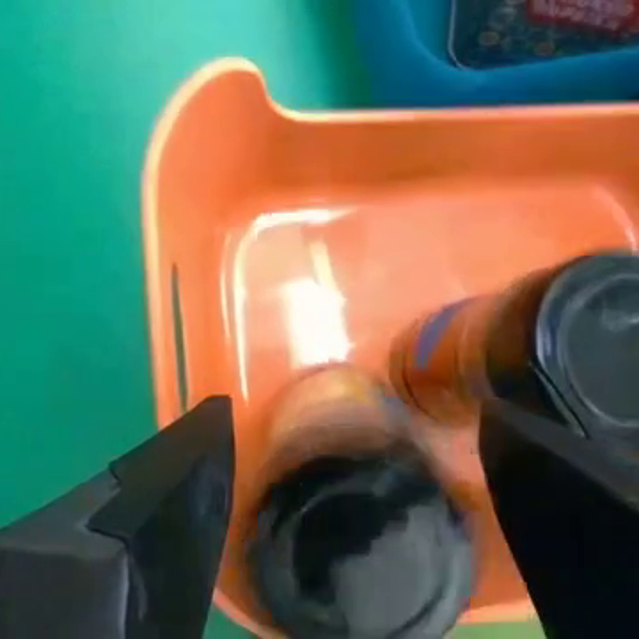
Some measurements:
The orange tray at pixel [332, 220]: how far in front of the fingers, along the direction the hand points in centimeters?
12.6 cm more.
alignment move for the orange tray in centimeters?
0.2 cm left and 1.3 cm up, then it's aligned.
